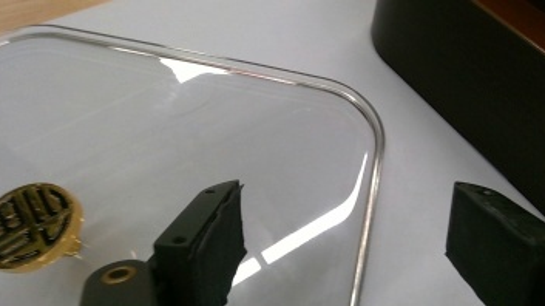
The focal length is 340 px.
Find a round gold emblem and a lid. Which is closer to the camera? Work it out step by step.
Round gold emblem: pixel (27, 227), depth ≈ 11.7 cm
Lid: pixel (181, 155), depth ≈ 17.5 cm
Compare the depths: 11.7 < 17.5
Closer: round gold emblem
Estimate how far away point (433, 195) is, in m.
0.168
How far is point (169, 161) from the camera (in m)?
0.172
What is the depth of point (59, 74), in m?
0.198
